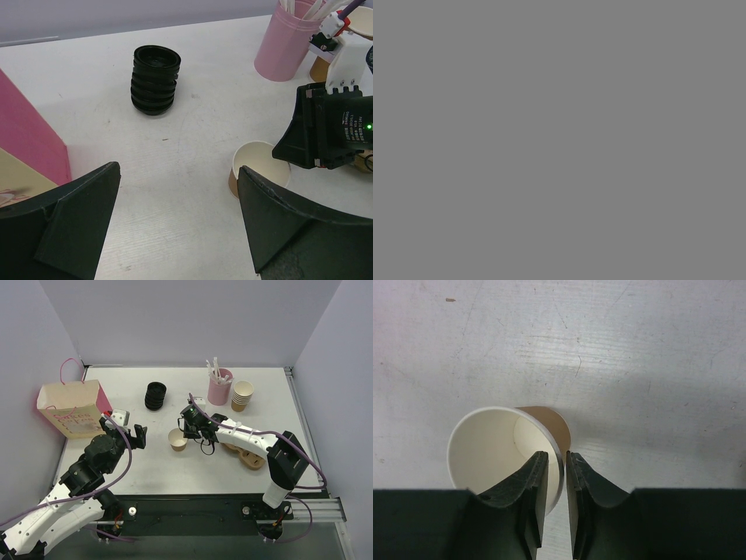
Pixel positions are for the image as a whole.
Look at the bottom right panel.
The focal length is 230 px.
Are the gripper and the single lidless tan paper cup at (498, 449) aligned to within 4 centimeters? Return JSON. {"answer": false}
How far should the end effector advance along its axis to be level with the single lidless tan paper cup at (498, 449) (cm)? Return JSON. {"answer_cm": 3.3}
